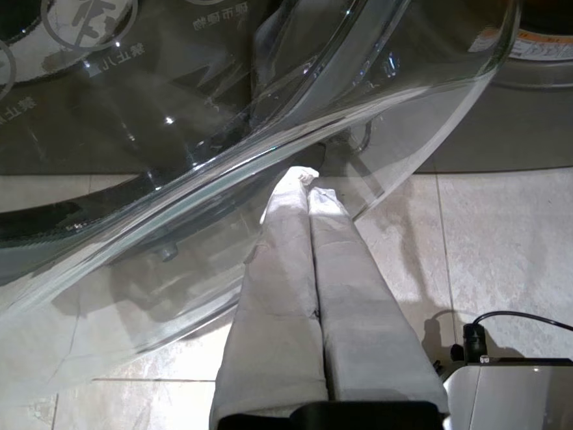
Pixel (542, 101) is how far from the camera, in m? Tell me briefly.
Estimated at 0.624 m.
Of pixel (471, 338) and pixel (430, 306), which has the smaller depth? Tell me briefly.
Looks like pixel (471, 338).
Given pixel (468, 164) and pixel (110, 409), return the one closer to the camera. Tell me briefly.
Pixel (110, 409) is nearer the lens.
What's the distance between pixel (468, 164) and pixel (560, 290), in m? Tell me briefly.
Approximately 0.286 m.
Can you measure pixel (542, 101) to pixel (110, 409), in m? Tell me briefly.
The distance is about 0.815 m.
pixel (568, 291) further than 2 m from cam
True or false?
false
What distance separates pixel (560, 290) from the camera, in m? Tell me briefly.
0.793 m.
In the actual world, pixel (471, 338) is how far from pixel (430, 306), in m? Tell me briefly.
Estimated: 0.228 m.
